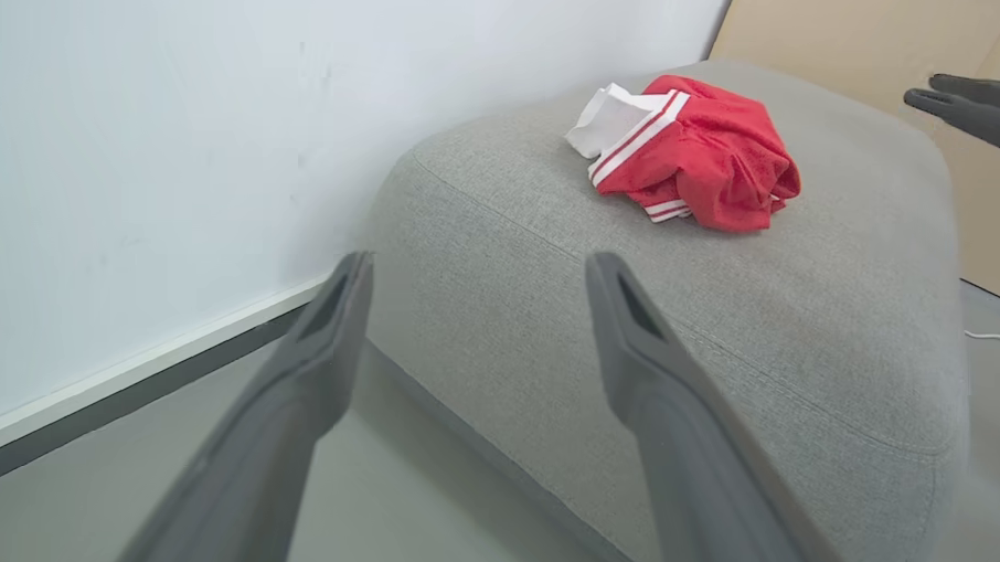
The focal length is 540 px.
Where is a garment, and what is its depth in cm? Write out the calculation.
Position in the image: (682, 140)
Edges: (567, 135), (795, 166)
Size in the image = sqrt((795 - 567)^2 + (166 - 135)^2) = 230 px
True size: about 19.2 cm
Distance from the camera = focal length * true size / size in the image = 540 * 19.2 / 230 = 45.1 cm
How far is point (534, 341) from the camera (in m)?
0.447
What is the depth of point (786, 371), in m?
0.374
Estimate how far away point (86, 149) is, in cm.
41.7
